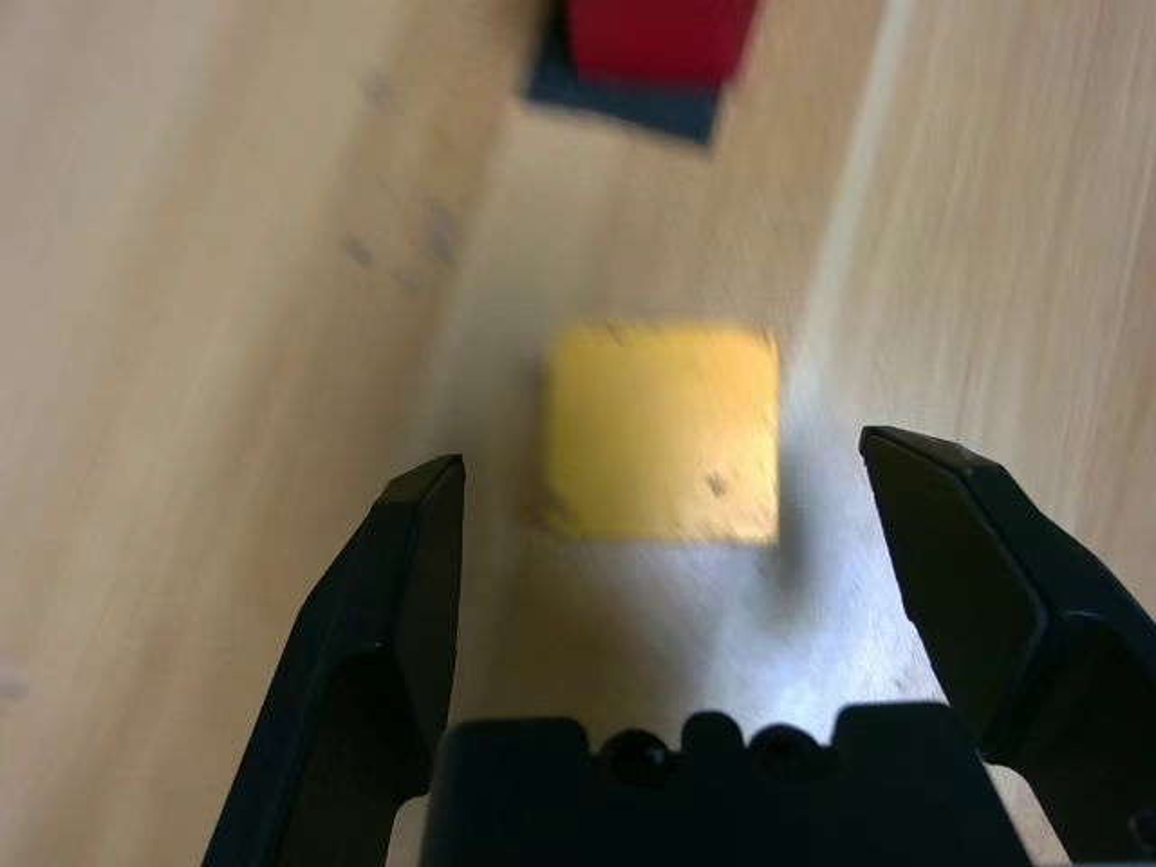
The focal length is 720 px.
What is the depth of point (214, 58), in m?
0.167
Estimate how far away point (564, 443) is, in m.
0.119
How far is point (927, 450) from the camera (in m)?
0.104
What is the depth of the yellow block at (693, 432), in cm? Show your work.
Actual size ≈ 3.8 cm
Edges: (548, 431), (777, 434)
Size in pixels = √((777 − 548)² + (434 − 431)²) = 229 px
Depth = focal length × actual size ÷ size in pixels = 720 × 3.8 ÷ 229 = 11.9 cm
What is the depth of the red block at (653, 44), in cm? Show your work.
Actual size ≈ 3.9 cm
Edges: (571, 44), (743, 44)
Size in pixels = 743 − 571 = 172 px
Depth = focal length × actual size ÷ size in pixels = 720 × 3.9 ÷ 172 = 16.3 cm
